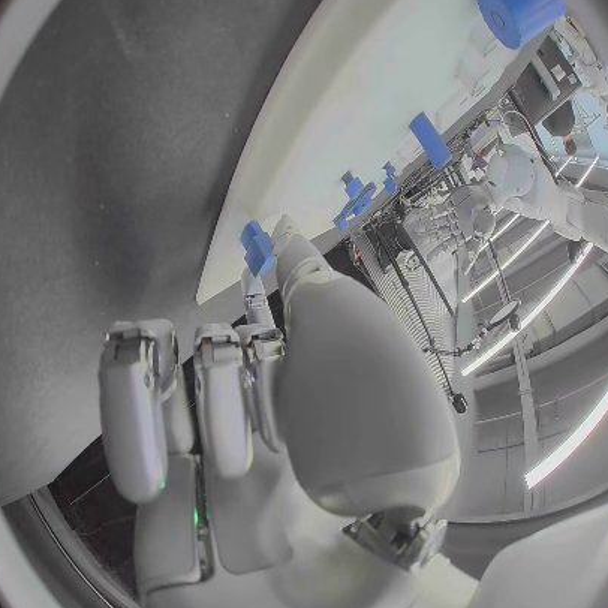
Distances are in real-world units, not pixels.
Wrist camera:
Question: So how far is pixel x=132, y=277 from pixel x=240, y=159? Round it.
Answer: approx. 8 cm

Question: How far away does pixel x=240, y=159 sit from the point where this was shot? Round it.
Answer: approx. 9 cm

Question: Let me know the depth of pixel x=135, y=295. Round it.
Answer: approx. 10 cm

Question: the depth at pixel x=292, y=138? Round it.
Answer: approx. 7 cm

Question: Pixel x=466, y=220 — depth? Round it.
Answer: approx. 32 cm

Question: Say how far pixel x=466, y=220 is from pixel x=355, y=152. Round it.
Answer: approx. 36 cm

